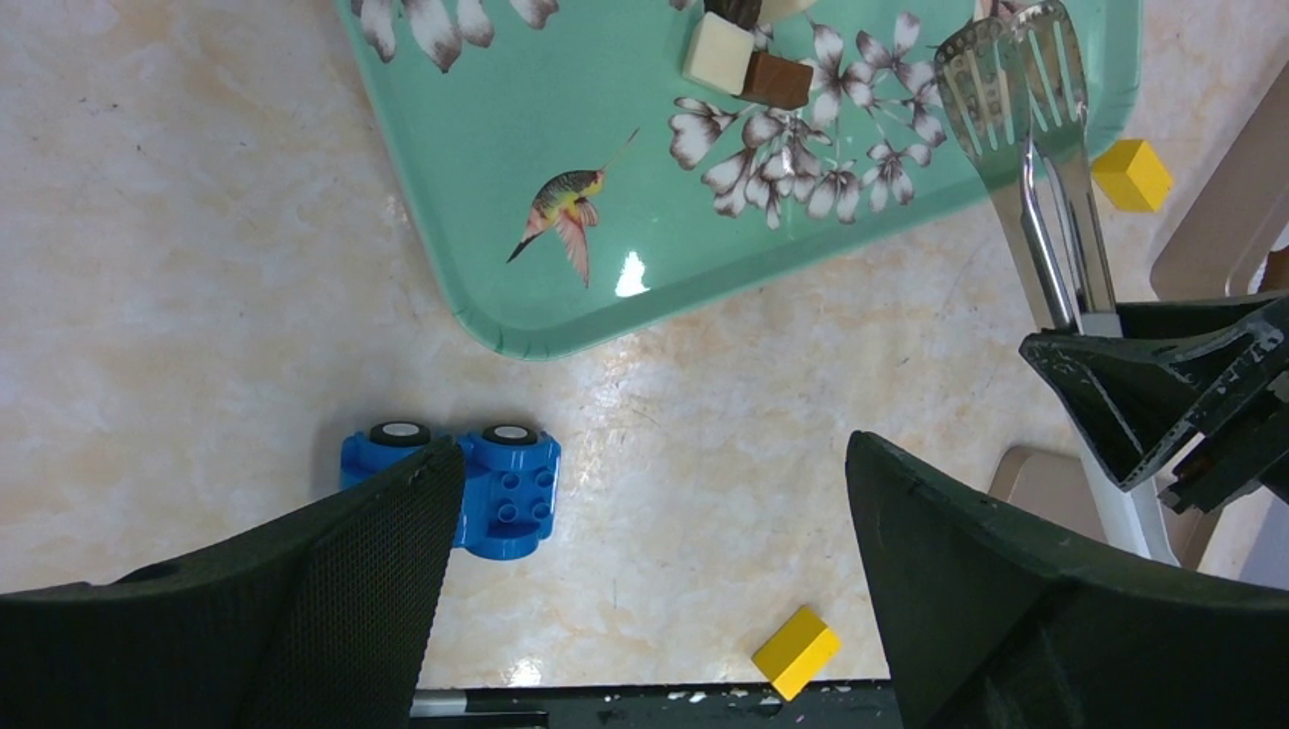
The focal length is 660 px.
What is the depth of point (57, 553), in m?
0.25
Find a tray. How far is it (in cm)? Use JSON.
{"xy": [745, 189], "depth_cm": 33.2}
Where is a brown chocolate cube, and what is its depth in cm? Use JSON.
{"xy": [775, 87], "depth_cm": 30.8}
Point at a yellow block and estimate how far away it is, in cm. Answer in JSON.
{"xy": [803, 646], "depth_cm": 41.3}
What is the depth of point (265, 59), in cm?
24.1
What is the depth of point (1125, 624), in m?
0.06
